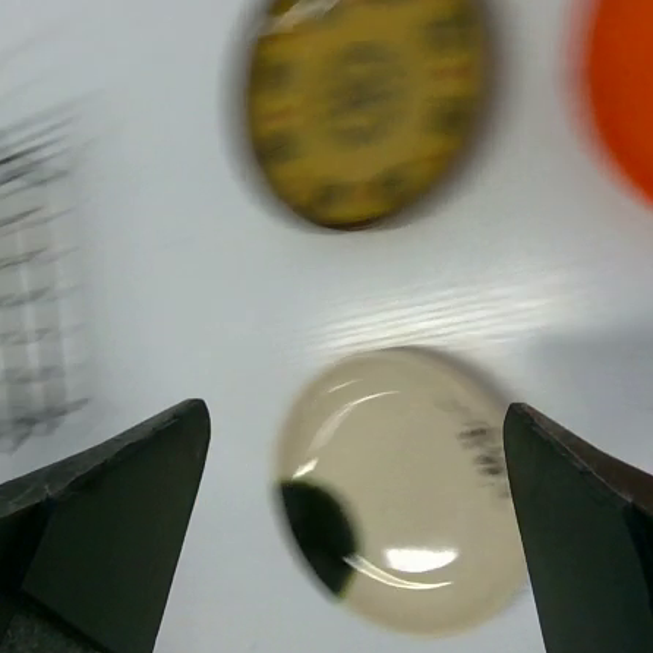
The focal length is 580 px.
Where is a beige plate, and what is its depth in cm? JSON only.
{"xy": [397, 434], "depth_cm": 31.1}
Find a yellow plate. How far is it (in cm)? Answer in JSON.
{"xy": [368, 82], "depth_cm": 30.0}
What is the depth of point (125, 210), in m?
0.407
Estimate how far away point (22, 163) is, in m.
0.462
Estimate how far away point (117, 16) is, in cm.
39.4
